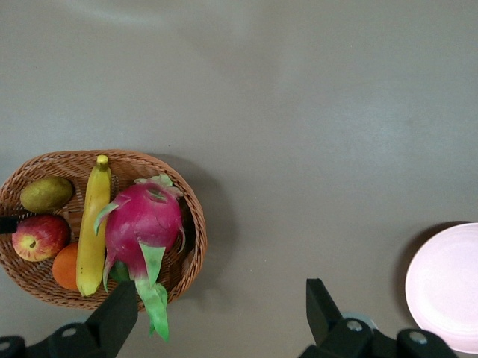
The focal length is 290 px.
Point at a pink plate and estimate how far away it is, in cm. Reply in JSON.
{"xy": [442, 275], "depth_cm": 43.3}
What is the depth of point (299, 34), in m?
0.436
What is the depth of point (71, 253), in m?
0.434
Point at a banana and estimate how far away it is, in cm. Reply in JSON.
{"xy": [90, 259], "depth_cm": 40.4}
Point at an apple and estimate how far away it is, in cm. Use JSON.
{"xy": [42, 235], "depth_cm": 43.8}
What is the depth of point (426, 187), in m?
0.434
